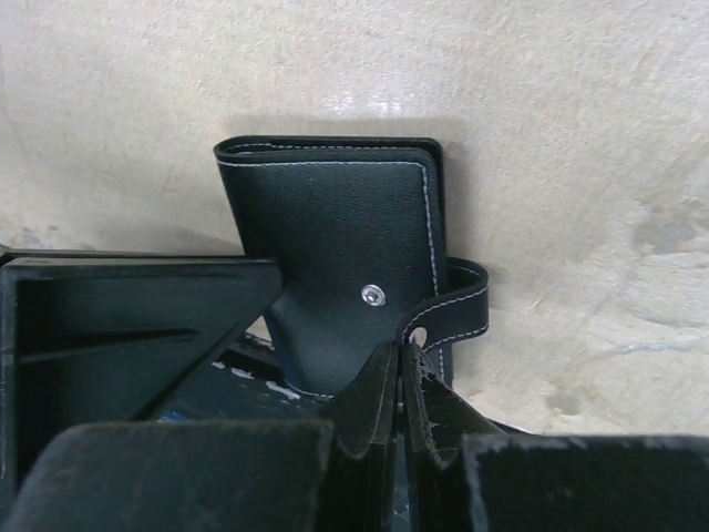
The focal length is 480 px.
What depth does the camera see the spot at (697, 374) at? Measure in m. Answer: 0.150m.
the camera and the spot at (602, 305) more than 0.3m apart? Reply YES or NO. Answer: NO.
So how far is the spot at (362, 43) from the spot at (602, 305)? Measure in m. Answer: 0.110m.
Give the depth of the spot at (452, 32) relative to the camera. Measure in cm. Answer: 12.5cm.
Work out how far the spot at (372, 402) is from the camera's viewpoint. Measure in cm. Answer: 9.2cm.
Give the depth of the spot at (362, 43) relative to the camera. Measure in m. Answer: 0.136m.
